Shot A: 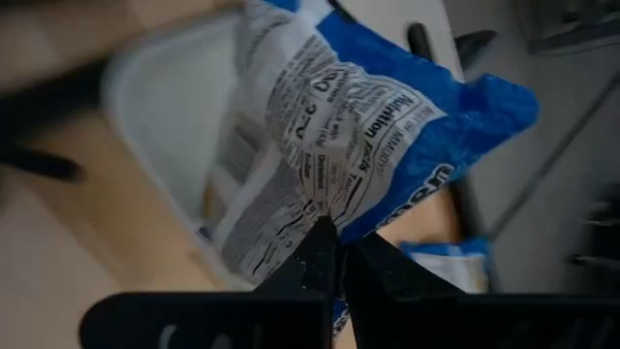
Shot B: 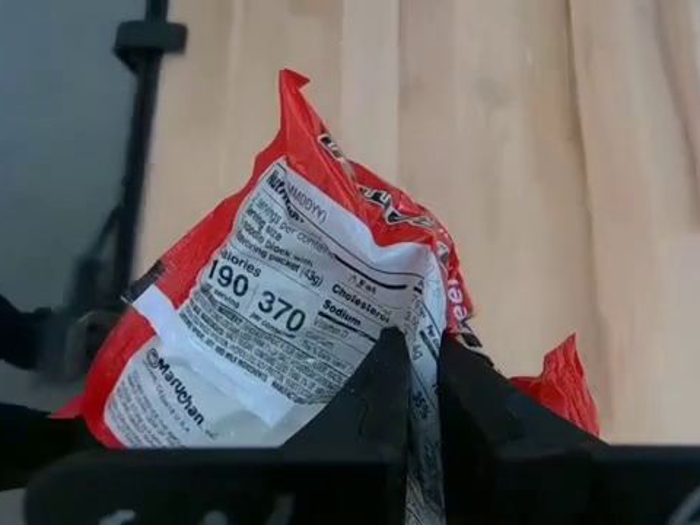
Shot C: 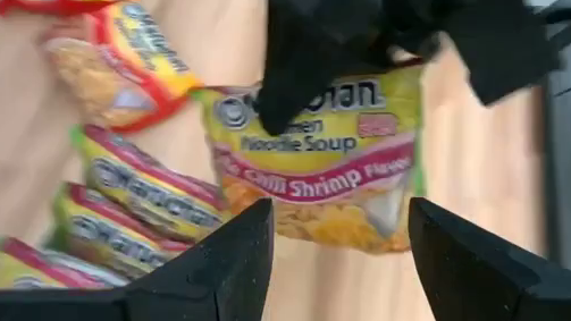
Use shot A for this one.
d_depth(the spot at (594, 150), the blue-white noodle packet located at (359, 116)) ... 99.5 inches.
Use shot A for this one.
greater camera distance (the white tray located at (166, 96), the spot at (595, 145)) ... The spot at (595, 145).
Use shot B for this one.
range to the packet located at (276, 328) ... 4.9 inches.
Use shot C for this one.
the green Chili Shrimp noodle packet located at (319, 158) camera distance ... 7.4 inches.
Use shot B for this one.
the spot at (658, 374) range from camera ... 11.5 inches.
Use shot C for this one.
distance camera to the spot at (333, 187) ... 7.4 inches.
